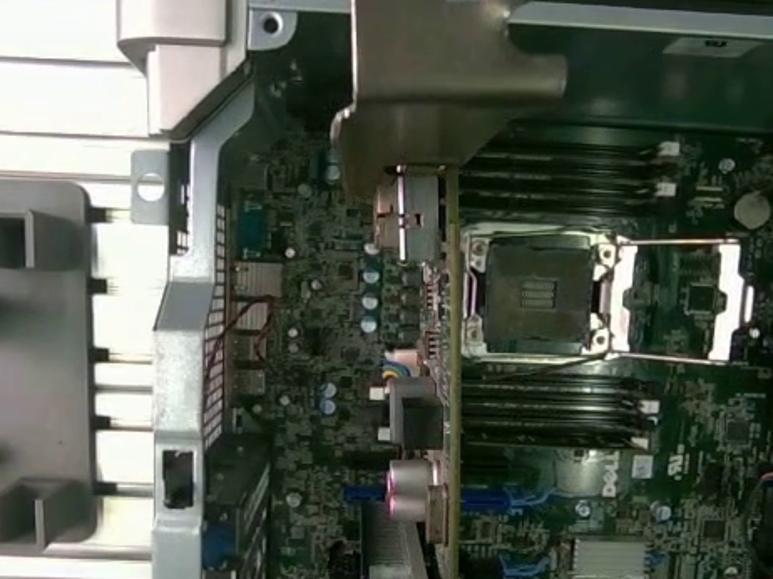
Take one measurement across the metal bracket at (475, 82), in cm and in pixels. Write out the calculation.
Real span ~ 2.8 cm
Edge pixels: (353, 82), (564, 82)
Span in pixels = 564 - 353 = 211 px
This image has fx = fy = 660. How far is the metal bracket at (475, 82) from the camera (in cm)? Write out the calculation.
Depth = focal length * real span / span in pixels = 660 * 2.8 / 211 = 8.8 cm
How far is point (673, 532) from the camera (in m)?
0.377
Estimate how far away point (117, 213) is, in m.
0.370
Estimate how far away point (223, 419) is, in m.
0.330
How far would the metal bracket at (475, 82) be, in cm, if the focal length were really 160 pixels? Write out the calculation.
Depth = focal length * real span / span in pixels = 160 * 2.8 / 211 = 2.1 cm
